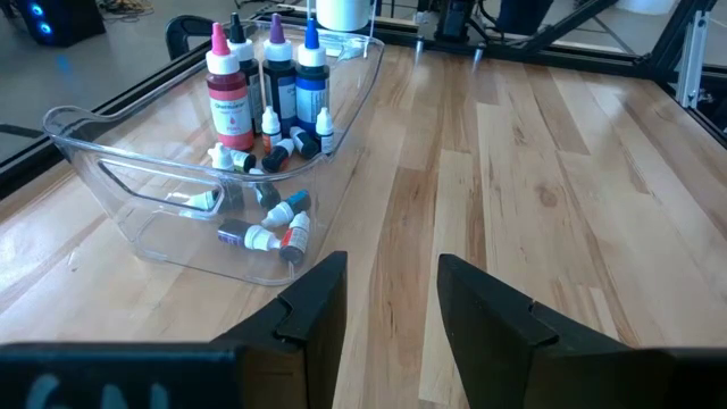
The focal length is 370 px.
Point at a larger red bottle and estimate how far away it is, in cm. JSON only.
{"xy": [225, 78], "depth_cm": 33.1}
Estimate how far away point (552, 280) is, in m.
0.286
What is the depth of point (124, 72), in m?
2.668
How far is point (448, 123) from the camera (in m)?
0.472
